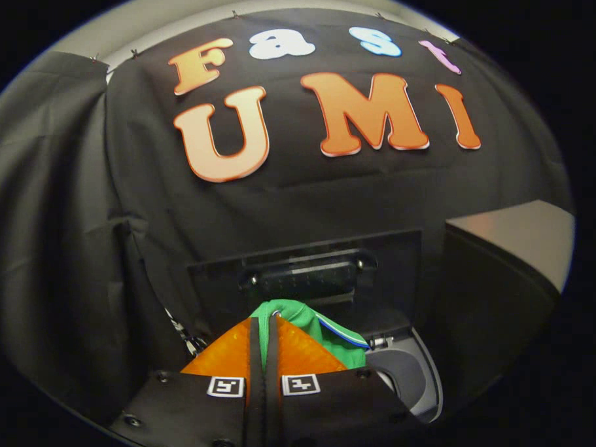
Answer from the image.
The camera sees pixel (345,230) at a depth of 57 centimetres.
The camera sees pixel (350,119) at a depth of 48 centimetres.
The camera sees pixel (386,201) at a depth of 54 centimetres.
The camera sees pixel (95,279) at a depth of 36 centimetres.
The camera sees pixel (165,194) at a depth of 56 centimetres.
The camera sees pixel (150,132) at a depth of 49 centimetres.
